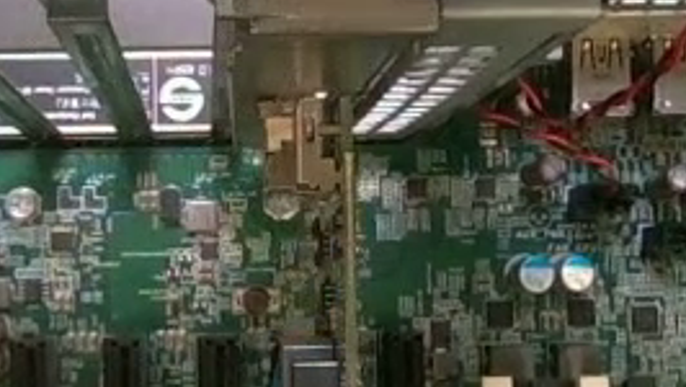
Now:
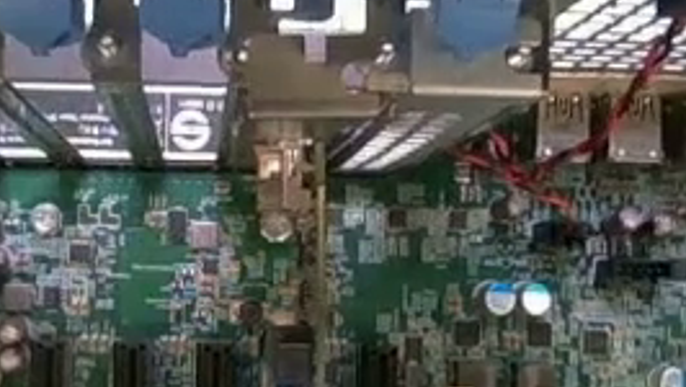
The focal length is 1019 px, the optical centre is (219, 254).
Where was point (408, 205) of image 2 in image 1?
[429, 173]
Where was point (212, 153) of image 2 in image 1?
[206, 124]
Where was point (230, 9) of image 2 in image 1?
out of view
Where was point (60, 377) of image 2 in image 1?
[45, 381]
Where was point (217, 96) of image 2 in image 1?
[204, 37]
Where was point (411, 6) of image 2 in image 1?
out of view
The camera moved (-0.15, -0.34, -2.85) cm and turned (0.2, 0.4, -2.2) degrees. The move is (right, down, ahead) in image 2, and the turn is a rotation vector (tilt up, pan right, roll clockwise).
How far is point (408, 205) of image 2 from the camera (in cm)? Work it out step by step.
In image 1: (429, 173)
Lens distortion: small
Without the rotation = (429, 173) rotated by (-0.2, -0.4, 2.2) degrees = (424, 185)
Parallax in y = 185 - 205 = -20 px
Pixels from centre = 185 - 254 = -69 px
Depth = (focal length × move down - pixels from centre × move ahead) / parallax = (1019 × (-0.34) - (-69) × (-2.85)) / (-20) = (-346.46 - 196.65) / (-20) = -543.11 / (-20) = 27.2 cm
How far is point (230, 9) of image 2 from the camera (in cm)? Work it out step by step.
In image 1: out of view, so can't triangulate
Depth by eye ≈ 14.9 cm
